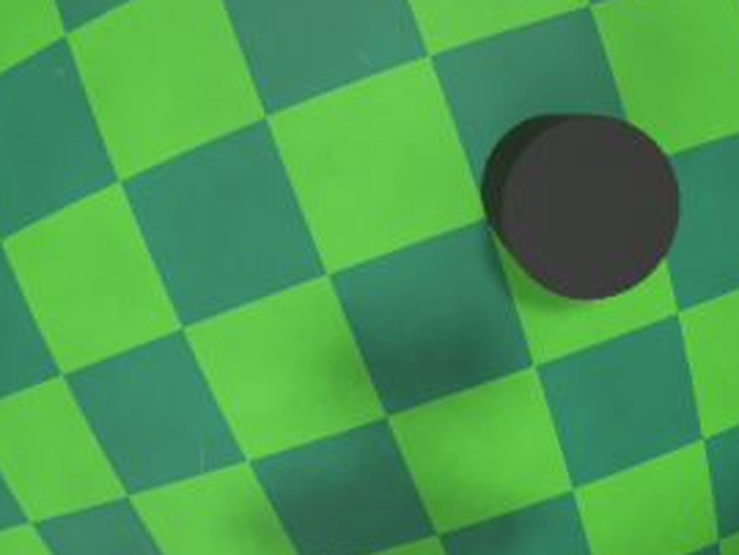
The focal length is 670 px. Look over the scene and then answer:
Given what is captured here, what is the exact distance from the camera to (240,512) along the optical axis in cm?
22.5

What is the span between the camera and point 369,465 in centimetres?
21.8

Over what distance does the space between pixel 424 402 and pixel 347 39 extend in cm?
11.5

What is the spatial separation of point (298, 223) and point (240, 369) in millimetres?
51

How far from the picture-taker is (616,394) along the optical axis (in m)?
0.209

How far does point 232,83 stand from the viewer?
0.190m

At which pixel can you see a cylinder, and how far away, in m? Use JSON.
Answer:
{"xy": [581, 201], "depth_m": 0.154}

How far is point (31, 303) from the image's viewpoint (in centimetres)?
20.9

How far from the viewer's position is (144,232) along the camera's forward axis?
202 mm

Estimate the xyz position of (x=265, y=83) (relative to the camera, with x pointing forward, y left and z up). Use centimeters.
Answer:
(18.9, 3.1, 5.7)

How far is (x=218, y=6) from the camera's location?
0.604ft

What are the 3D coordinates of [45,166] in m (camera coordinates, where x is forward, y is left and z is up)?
(0.198, 0.105, 0.036)

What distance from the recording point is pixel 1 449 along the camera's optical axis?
0.224 m
